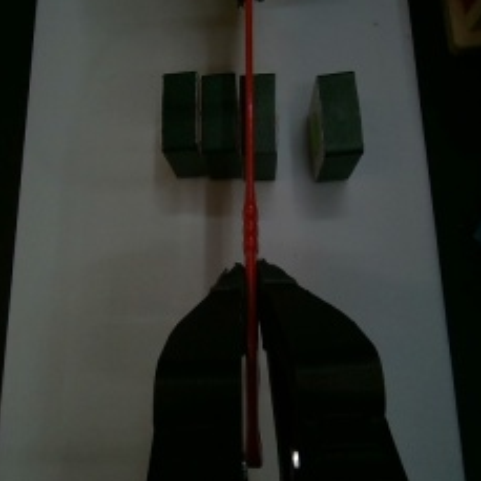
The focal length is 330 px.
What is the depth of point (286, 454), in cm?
9.9
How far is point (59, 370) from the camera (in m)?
0.18
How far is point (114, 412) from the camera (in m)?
0.17
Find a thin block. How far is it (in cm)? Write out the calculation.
Pixel: (179, 99)
Edge pixels: (163, 126), (198, 124)
Size in the image = √((198 − 163)² + (126 − 124)²) = 35 px
Physical size ≈ 1.8 cm
Depth = focal length × physical size / size in the image = 330 × 1.8 / 35 = 17.0 cm
